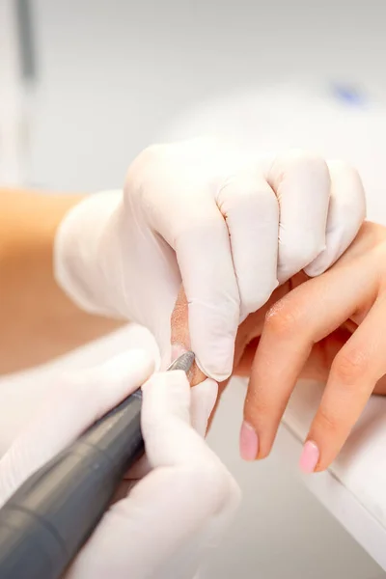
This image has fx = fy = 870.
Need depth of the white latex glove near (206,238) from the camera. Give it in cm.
It's 33.6 cm away.

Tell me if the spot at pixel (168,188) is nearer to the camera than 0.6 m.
yes

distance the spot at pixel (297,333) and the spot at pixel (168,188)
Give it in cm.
8.0 cm

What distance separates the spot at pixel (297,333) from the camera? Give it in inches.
Roughly 13.1 in.

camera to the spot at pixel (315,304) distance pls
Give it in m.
Somewhere near 0.333 m.

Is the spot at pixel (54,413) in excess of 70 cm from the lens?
no

